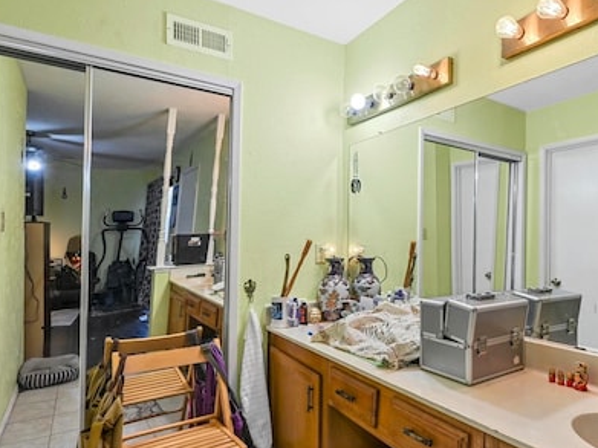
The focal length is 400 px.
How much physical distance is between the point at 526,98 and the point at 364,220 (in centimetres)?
114

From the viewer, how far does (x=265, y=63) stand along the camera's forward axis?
2374 mm

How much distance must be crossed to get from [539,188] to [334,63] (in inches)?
62.1

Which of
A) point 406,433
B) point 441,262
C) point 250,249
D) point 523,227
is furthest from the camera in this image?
point 250,249

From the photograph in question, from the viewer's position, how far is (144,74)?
2159 millimetres

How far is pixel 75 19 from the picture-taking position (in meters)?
2.02

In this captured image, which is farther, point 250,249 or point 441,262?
point 250,249

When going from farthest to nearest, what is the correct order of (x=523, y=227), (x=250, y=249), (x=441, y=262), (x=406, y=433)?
1. (x=250, y=249)
2. (x=441, y=262)
3. (x=523, y=227)
4. (x=406, y=433)

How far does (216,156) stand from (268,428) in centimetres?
148

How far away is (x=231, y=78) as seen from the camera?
7.51 ft

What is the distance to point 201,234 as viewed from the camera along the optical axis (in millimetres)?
2310

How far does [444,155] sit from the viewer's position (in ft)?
6.32

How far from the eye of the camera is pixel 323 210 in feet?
8.21

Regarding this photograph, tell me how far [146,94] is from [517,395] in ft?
6.99

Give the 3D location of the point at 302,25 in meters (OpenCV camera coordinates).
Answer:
(0.04, -1.14, 2.42)

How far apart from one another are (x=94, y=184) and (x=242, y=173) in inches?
27.0

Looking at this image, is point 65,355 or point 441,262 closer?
point 441,262

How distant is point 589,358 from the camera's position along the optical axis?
1173mm

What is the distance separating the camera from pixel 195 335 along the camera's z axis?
6.86 ft

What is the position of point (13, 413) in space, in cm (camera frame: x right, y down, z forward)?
(-149, 102, 235)

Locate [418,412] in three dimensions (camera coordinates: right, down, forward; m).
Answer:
(0.38, 0.59, 1.20)

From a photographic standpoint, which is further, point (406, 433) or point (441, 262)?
point (441, 262)

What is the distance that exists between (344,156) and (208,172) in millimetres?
833
